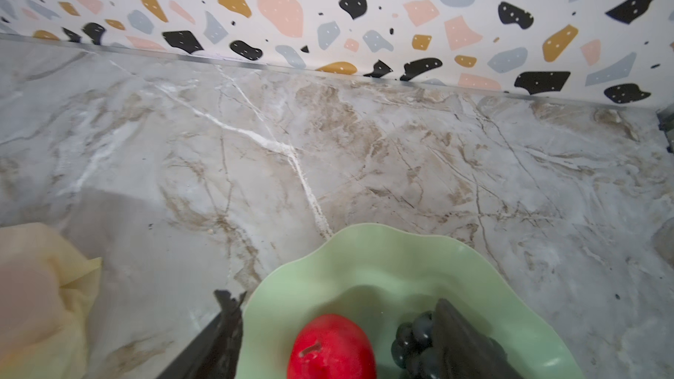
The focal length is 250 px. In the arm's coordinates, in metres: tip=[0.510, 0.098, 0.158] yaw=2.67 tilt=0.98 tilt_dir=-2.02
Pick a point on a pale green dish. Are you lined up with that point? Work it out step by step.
Pale green dish: pixel (379, 274)
Going straight down, the gripper lands at: (344, 318)
Gap right in the image ≈ 0.028 m
Gap up in the image ≈ 0.029 m
Image right, in the arm's axes = (cos(yaw), sin(yaw)) = (cos(2.67), sin(2.67)) = (-0.891, 0.454)
Image up, in the arm's axes = (-sin(yaw), cos(yaw)) = (-0.454, -0.891)
Move = gap right × image right + gap up × image up = 0.028 × (-0.891, 0.454) + 0.029 × (-0.454, -0.891) = (-0.038, -0.013) m
Target = tip + move = (0.510, 0.098) + (-0.038, -0.013) = (0.472, 0.085) m
Length of the move = √((-0.038)² + (-0.013)²) = 0.040 m
Lined up (within 0.02 m)? 0.040 ≥ 0.02, so no
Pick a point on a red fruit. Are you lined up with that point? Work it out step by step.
Red fruit: pixel (333, 365)
Going straight down, the gripper lands at: (344, 318)
Gap right in the image ≈ -0.007 m
Gap up in the image ≈ -0.024 m
Image right, in the arm's axes = (cos(yaw), sin(yaw)) = (cos(2.67), sin(2.67)) = (-0.891, 0.454)
Image up, in the arm's axes = (-sin(yaw), cos(yaw)) = (-0.454, -0.891)
Move = gap right × image right + gap up × image up = -0.007 × (-0.891, 0.454) + (-0.024) × (-0.454, -0.891) = (0.017, 0.018) m
Target = tip + move = (0.510, 0.098) + (0.017, 0.018) = (0.527, 0.116) m
Length of the move = √(0.017² + 0.018²) = 0.025 m
Lined up (within 0.02 m)? 0.025 ≥ 0.02, so no
